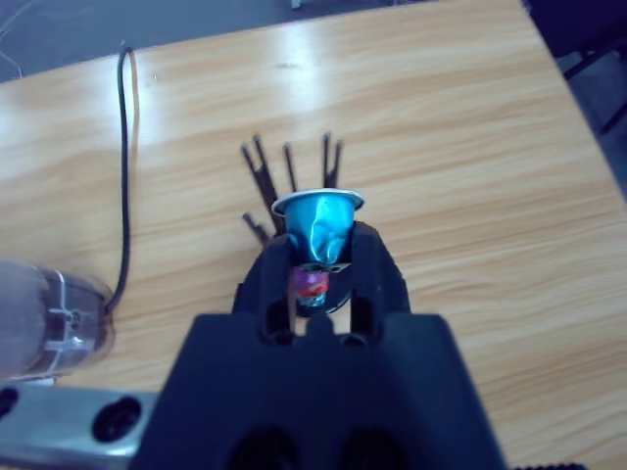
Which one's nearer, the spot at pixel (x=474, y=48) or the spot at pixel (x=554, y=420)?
the spot at pixel (x=554, y=420)
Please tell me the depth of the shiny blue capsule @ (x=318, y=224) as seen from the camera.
approximately 4.3 in
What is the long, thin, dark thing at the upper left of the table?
A cable
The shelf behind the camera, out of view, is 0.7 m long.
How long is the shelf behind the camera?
The shelf behind the camera is 0.7 m long.
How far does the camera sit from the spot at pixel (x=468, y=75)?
approximately 15.4 in
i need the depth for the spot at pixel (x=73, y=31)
approximately 54.8 in
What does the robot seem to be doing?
Moving a small item with its gripper
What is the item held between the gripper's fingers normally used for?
Making coffee
